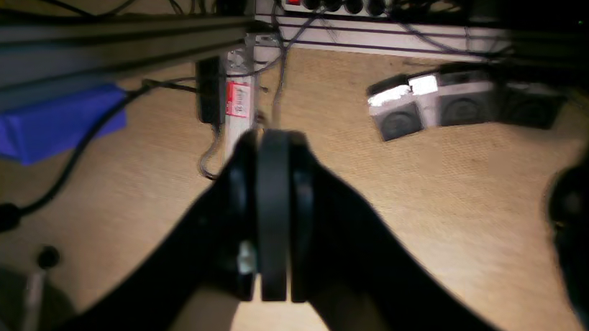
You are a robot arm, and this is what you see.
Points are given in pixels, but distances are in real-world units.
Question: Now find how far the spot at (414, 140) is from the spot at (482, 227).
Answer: The distance is about 27 centimetres.

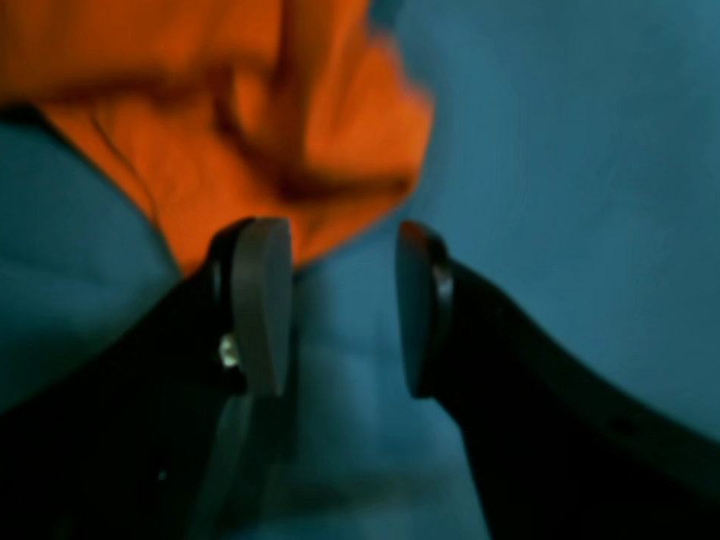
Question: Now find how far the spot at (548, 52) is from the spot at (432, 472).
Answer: The distance is about 16 centimetres.

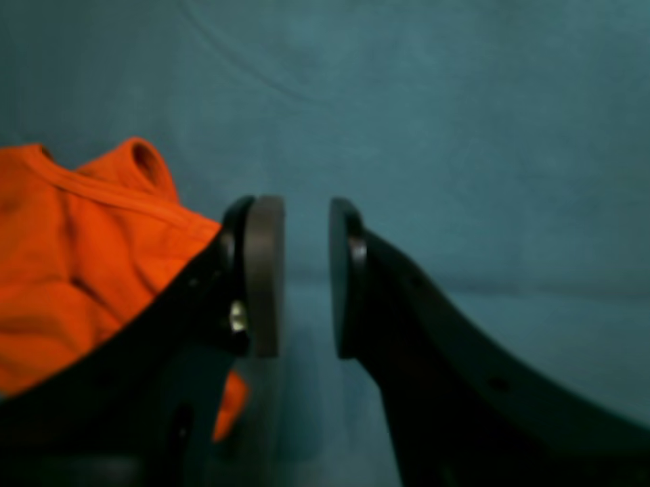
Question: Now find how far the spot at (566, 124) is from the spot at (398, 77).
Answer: The distance is about 7 centimetres.

